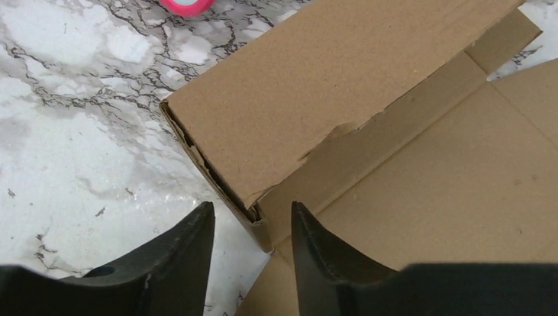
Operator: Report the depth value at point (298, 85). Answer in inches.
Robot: 4.1 inches.
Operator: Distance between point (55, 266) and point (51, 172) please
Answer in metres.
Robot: 0.055 metres.
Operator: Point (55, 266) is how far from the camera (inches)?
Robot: 6.9 inches.
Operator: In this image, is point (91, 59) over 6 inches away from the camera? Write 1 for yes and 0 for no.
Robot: 1
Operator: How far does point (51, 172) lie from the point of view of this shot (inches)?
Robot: 7.5 inches.
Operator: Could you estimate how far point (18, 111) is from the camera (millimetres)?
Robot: 201 millimetres.
